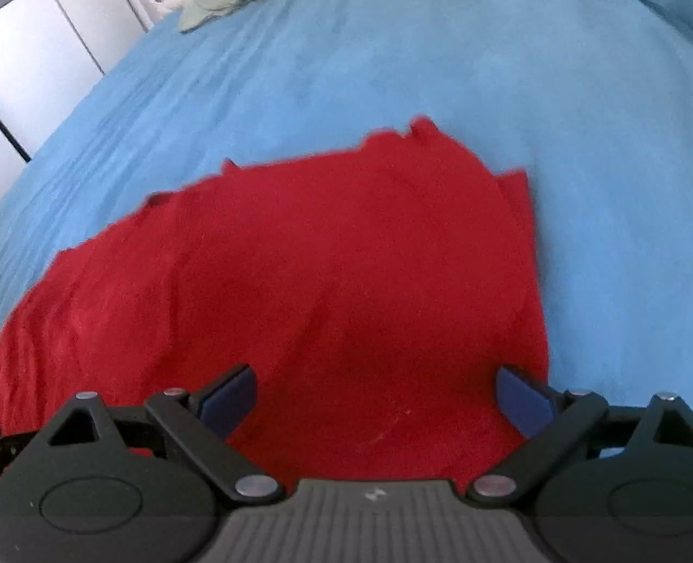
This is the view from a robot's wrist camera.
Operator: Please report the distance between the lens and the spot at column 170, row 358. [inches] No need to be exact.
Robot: 7 in
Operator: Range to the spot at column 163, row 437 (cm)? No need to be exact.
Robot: 8 cm
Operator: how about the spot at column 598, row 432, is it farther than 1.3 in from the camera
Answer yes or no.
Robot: yes
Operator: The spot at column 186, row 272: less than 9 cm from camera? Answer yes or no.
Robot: no
